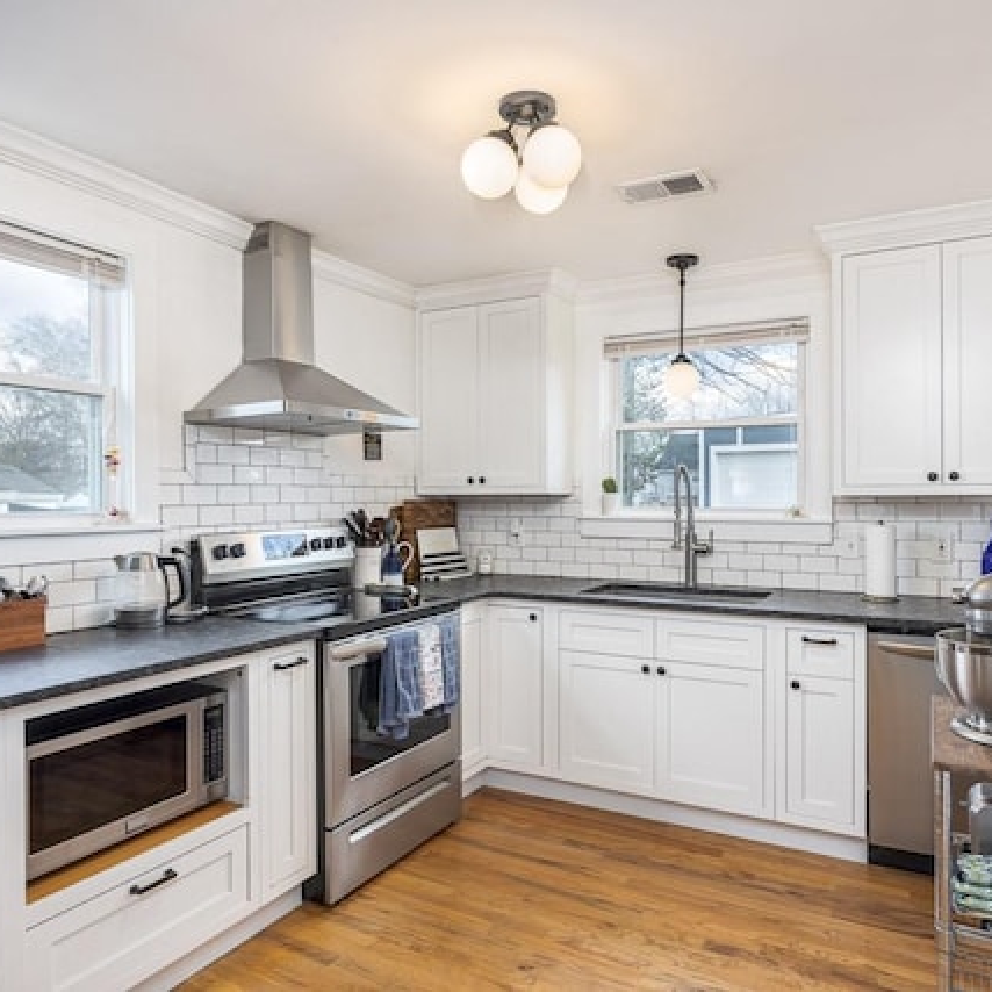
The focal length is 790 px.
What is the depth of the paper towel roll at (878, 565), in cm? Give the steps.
Endpoints: (880, 521), (880, 599)
Actual size ≈ 32.3 cm
Size in the image = 599 - 521 = 78 px
Distance from the camera = focal length · actual size / size in the image = 790 · 32.3 / 78 = 327.1 cm
